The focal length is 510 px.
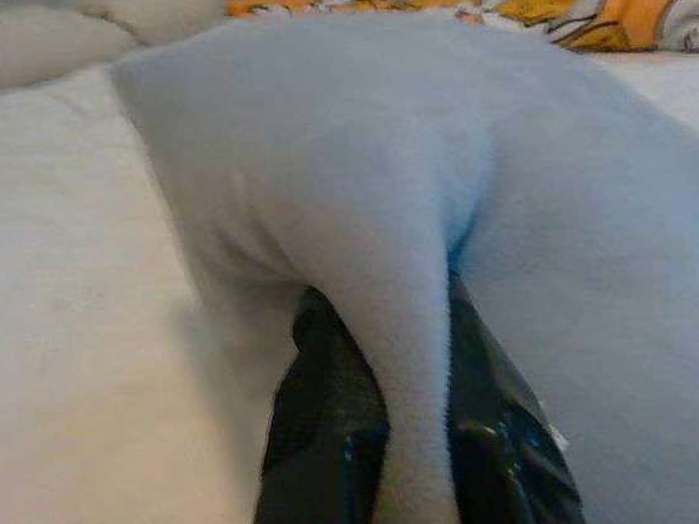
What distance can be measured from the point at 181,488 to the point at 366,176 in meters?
0.281

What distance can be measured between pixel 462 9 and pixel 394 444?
106.3 centimetres

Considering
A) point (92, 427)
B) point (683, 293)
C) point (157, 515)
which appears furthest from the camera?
point (92, 427)

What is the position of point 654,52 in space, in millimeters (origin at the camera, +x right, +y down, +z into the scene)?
(463, -318, 762)

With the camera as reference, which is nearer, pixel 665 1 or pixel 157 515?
pixel 157 515

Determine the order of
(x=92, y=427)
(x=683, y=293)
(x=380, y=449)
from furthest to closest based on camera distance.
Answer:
(x=92, y=427)
(x=683, y=293)
(x=380, y=449)

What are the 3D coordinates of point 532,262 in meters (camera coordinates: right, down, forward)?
(0.037, 0.000, 0.104)

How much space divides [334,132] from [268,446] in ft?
0.176

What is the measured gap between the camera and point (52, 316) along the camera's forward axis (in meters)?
0.427

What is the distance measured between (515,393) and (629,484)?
35 millimetres

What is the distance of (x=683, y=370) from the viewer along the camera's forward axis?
91 millimetres

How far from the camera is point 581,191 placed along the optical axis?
4.44 inches

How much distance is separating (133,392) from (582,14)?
806mm

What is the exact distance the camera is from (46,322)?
16.61 inches

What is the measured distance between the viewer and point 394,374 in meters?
0.063

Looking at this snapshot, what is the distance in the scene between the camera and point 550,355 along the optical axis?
0.094 metres

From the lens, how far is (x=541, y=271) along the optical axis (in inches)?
4.08

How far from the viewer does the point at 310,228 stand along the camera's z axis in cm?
7.6

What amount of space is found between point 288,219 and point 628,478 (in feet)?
0.221

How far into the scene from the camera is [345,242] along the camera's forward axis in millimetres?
72

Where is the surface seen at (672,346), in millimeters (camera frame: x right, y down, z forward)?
(60, 16, 95)

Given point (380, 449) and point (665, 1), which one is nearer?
point (380, 449)

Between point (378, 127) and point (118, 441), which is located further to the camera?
point (118, 441)
